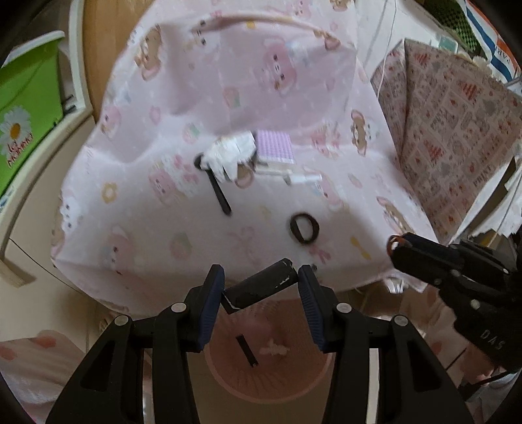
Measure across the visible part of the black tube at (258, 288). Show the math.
Real size: about 1.6 cm
Edge pixels: (252, 275), (264, 299)
Size in pixels = sqrt((264 - 252)^2 + (299 - 275)^2) = 27 px
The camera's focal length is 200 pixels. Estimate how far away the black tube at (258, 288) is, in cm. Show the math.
Depth = focal length * real size / size in pixels = 200 * 1.6 / 27 = 11.9 cm
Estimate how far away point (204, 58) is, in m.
0.194
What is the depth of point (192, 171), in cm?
25.0
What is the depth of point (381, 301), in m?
0.492
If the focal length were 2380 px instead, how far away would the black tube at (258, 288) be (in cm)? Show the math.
Depth = focal length * real size / size in pixels = 2380 * 1.6 / 27 = 141.0 cm
